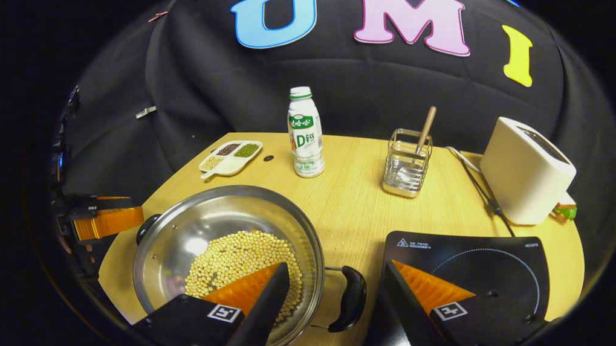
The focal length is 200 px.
How far off is the cooktop at pixel (480,268) from whoever took this picture (m)? A rough figure will do. Answer in JSON.
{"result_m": 0.13}

Find the distance between point (297,293) and the camera. Answer in m. A rough figure will do. Answer in JSON.
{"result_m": 0.18}

Taking depth into account, what's the distance between point (304,182) and the cooktop at pixel (480,268) (m)? A rough figure will do. Answer in JSON.
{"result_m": 0.36}

dist point (417,243) to point (297,293) (m)? A rough figure will do. Answer in JSON.
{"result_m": 0.16}

Say the depth of point (364,78). Answer in m. A rough figure will do. Answer in JSON.
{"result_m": 0.53}

